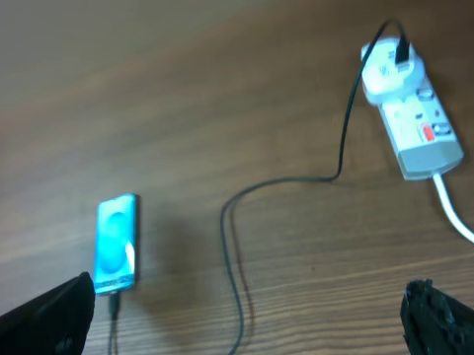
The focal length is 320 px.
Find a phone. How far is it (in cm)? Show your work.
Position in the image: (117, 221)
Edges: (114, 291), (117, 197)
Size in the image = √((117 - 114)² + (291 - 197)²) = 94 px
True size ≈ 14.3 cm
Depth = focal length · true size / size in the image = 320 · 14.3 / 94 = 48.7 cm
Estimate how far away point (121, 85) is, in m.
0.647
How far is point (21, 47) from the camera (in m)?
0.624
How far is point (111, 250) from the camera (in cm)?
46.9
